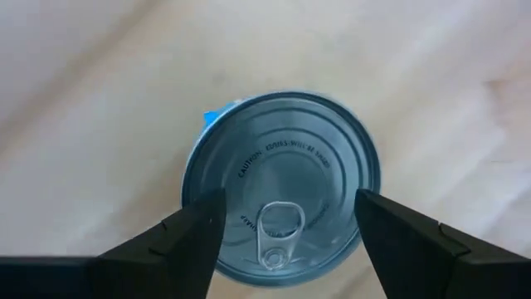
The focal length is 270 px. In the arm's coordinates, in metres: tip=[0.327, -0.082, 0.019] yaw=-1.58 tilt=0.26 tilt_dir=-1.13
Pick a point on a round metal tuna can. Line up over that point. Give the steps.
Round metal tuna can: pixel (284, 150)
Going straight down, the gripper lands at: (292, 199)
Offset right in the image ≈ -0.004 m
Offset up in the image ≈ 0.020 m
Image right, in the arm's axes = (cos(yaw), sin(yaw)) = (cos(-1.58), sin(-1.58)) = (-0.009, -1.000)
Image up, in the arm's axes = (-sin(yaw), cos(yaw)) = (1.000, -0.009)
Move = offset right × image right + offset up × image up = -0.004 × (-0.009, -1.000) + 0.020 × (1.000, -0.009) = (0.020, 0.004) m
Target = tip + move = (0.327, -0.082) + (0.020, 0.004) = (0.347, -0.078) m
Length of the move = √(0.020² + 0.004²) = 0.02040 m
Lined up before the move (within 0.02 m)? 0.02040 ≥ 0.02, so no
